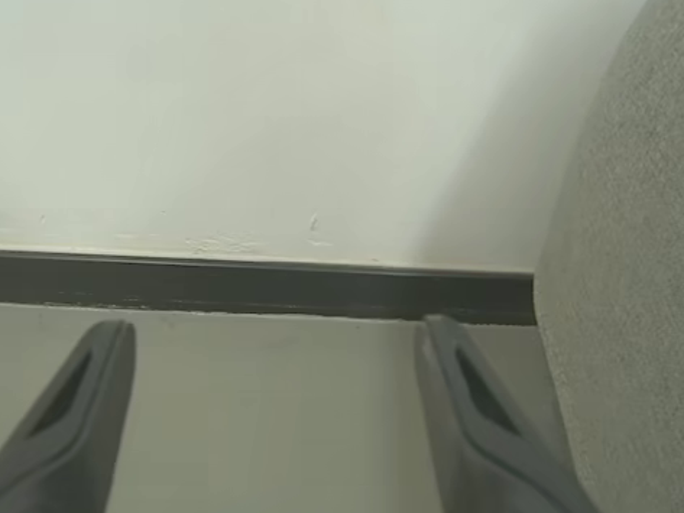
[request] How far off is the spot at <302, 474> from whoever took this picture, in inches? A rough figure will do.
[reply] approx. 16 inches
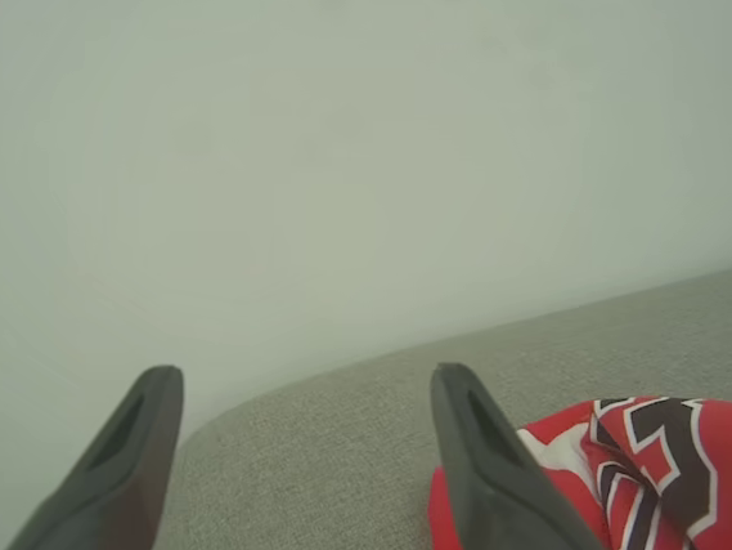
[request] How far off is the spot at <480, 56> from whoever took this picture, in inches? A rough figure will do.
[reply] approx. 16 inches
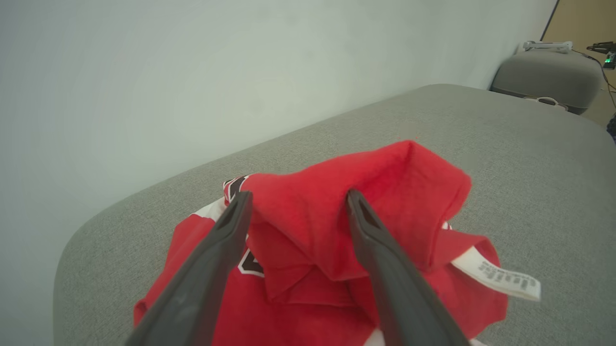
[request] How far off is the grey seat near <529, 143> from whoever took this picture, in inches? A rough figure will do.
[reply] approx. 15 inches
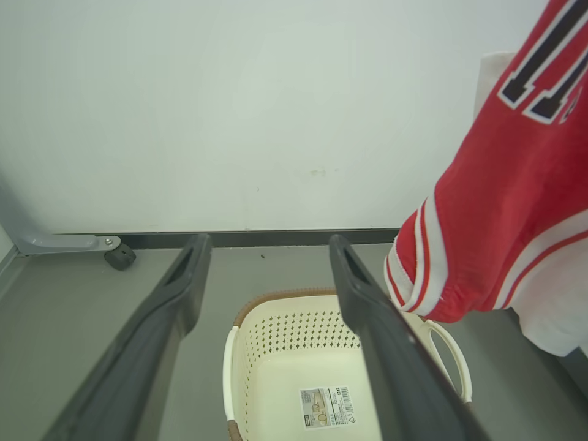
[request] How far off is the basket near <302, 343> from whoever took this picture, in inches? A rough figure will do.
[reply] approx. 20 inches
